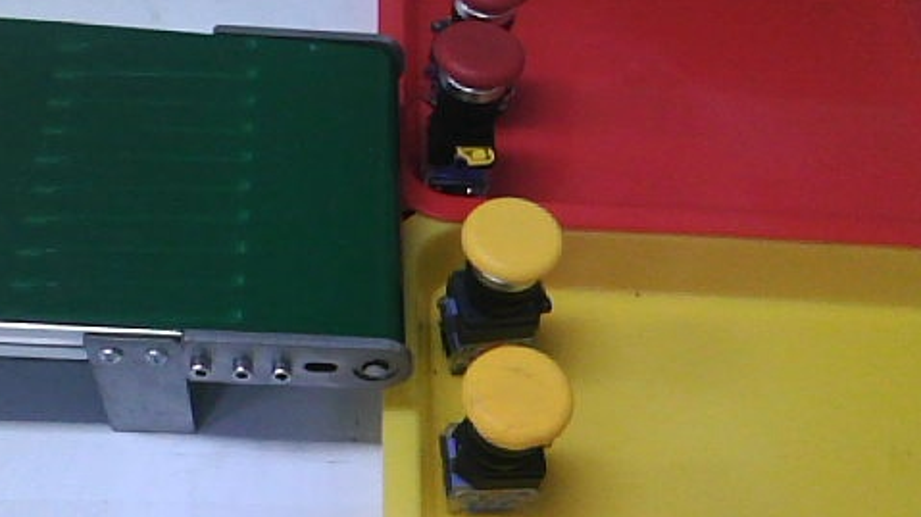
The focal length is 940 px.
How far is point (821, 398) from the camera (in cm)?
41.1
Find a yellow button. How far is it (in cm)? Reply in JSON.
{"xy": [516, 394], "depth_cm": 31.4}
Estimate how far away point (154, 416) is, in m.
0.373
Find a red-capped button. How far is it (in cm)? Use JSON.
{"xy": [477, 54], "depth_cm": 39.1}
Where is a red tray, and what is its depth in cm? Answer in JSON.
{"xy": [729, 98], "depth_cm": 50.0}
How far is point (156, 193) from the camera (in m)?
0.355
